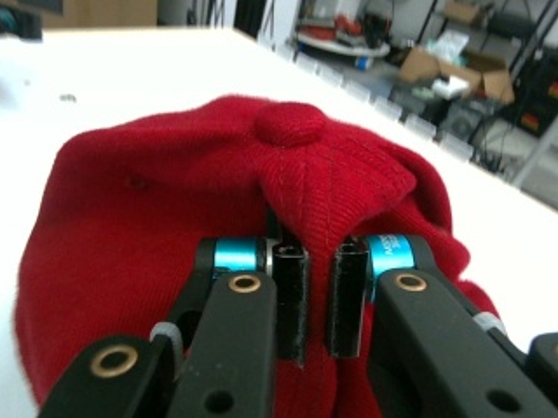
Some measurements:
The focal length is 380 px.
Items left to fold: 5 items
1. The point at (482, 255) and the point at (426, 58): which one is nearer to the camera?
The point at (482, 255).
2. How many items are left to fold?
There are 5 items left to fold.
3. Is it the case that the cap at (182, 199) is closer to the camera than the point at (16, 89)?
Yep.
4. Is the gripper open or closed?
The gripper is closed on a fold of fabric.
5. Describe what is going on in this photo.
A black two-fingered gripper with blue parts is pinching a red knitted item that looks like a hat, over a white surface. In the blurry background there is a cluttered area with cardboard boxes and various equipment.
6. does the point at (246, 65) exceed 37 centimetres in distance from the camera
Yep.
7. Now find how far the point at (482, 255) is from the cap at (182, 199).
30.1 centimetres.
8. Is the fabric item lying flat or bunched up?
It is bunched up, with folds gathered toward the gripper.
